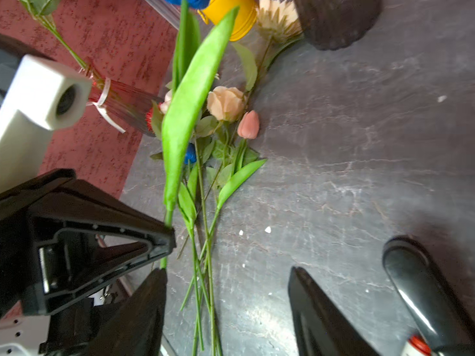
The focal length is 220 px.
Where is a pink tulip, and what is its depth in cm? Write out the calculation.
Location: (249, 125)
Edges: (245, 138), (254, 111)
Size in pixels = √((254 − 245)² + (138 − 111)²) = 28 px
Real size ≈ 4.5 cm
Distance = focal length × real size / size in pixels = 220 × 4.5 / 28 = 35.4 cm
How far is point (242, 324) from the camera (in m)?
0.299
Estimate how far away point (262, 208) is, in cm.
33.1
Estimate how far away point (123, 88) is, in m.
0.511
